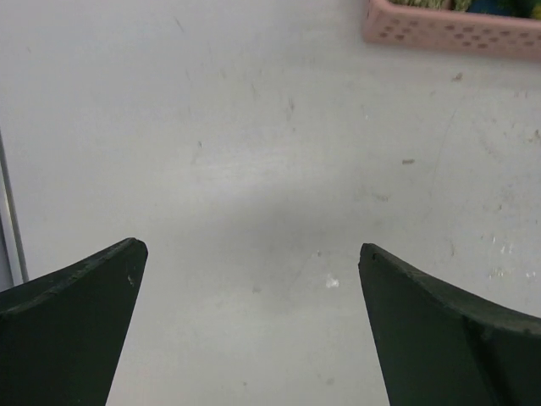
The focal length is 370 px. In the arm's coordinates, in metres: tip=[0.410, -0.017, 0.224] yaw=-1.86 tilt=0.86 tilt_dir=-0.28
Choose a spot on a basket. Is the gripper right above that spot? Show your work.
Basket: pixel (540, 41)
Where the gripper would land: (262, 219)
Offset right in the picture: about 0.227 m
Offset up in the picture: about 0.150 m
Picture right, in the arm's axes = (cos(yaw), sin(yaw)) = (cos(-1.86), sin(-1.86)) = (-0.285, -0.958)
Picture up, in the arm's axes = (-sin(yaw), cos(yaw)) = (0.958, -0.285)
Move = offset right * picture right + offset up * picture up = 0.227 * (-0.285, -0.958) + 0.150 * (0.958, -0.285) = (0.079, -0.260) m
Target = tip + move = (0.410, -0.017) + (0.079, -0.260) = (0.489, -0.277) m
Distance to move = sqrt(0.079^2 + (-0.260)^2) = 0.272 m
Lined up (within 0.02 m)? 0.272 >= 0.02, so no
